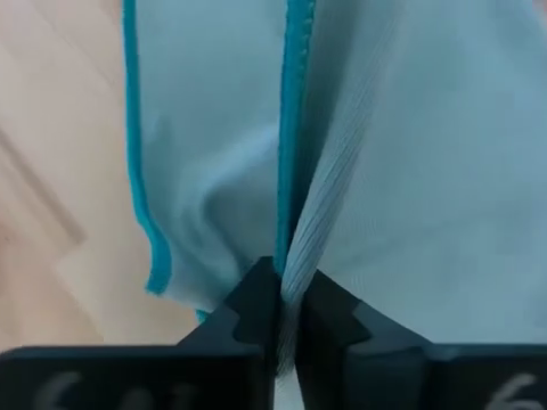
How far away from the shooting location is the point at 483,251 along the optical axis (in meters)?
0.141

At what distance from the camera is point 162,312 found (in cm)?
14.4

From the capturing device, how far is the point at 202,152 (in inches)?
5.73

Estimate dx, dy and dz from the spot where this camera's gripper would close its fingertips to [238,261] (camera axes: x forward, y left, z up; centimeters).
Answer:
(3.0, 1.5, -0.1)

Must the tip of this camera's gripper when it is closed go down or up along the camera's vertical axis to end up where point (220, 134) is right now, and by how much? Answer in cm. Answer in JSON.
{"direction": "up", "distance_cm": 4.8}

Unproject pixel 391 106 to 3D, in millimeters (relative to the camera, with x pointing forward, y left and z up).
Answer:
(145, -45, 38)

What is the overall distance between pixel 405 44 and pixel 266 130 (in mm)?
63

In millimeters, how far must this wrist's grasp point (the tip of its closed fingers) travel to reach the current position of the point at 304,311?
30

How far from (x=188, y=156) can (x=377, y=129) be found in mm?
74

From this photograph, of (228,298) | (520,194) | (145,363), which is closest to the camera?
(145,363)

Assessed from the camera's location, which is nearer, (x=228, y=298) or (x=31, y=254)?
(x=228, y=298)

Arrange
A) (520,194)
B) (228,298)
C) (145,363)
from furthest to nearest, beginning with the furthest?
(520,194) > (228,298) > (145,363)

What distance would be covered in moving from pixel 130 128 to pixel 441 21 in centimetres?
13.0

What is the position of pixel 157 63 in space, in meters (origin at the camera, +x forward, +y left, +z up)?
(0.150, 0.048, 0.059)

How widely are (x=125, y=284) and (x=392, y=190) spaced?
0.365 feet

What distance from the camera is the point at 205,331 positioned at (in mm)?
62

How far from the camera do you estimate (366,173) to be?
14.3cm

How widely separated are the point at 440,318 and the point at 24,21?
212 mm

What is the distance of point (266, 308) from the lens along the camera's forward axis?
0.072 metres

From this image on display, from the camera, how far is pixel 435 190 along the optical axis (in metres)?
0.143

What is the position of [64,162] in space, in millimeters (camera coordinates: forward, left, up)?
(150, 89, 18)

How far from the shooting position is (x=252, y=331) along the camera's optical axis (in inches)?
2.45

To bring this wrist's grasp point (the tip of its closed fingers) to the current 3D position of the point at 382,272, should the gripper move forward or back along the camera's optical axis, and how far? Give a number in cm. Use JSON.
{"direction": "forward", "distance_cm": 3.1}

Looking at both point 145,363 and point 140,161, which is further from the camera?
point 140,161

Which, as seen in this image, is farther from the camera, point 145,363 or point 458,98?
point 458,98

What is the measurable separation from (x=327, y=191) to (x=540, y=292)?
0.097 metres

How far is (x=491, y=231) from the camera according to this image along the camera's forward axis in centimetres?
14.2
